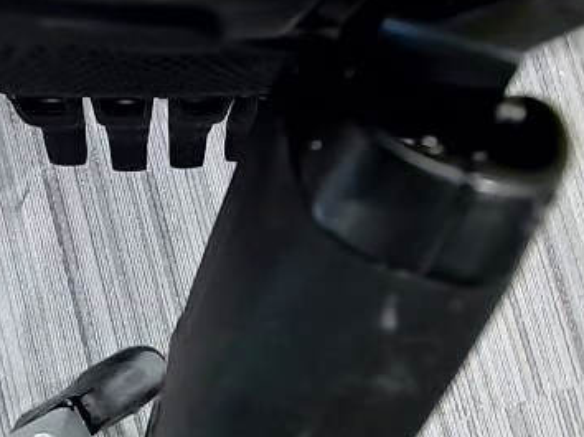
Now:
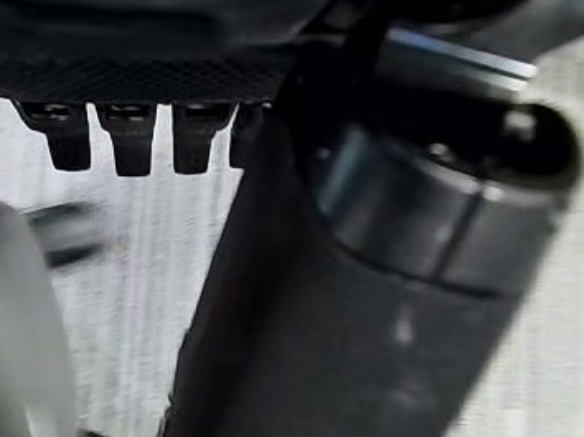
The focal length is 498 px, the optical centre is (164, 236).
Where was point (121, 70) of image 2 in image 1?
on the gripper
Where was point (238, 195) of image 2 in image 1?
on the gripper
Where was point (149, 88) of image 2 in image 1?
on the gripper
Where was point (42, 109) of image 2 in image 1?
on the gripper
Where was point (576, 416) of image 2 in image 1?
out of view
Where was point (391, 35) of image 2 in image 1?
on the gripper
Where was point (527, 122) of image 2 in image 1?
on the gripper
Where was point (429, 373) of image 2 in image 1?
on the gripper
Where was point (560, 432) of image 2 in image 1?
out of view
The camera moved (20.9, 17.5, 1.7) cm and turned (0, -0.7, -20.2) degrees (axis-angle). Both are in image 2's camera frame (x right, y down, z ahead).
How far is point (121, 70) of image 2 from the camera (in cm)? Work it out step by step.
Same point in image 1: it moves with the camera, so can't triangulate
Depth by eye ≈ 7.3 cm
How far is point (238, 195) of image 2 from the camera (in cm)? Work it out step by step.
Same point in image 1: it moves with the camera, so can't triangulate
Depth by eye ≈ 6.2 cm
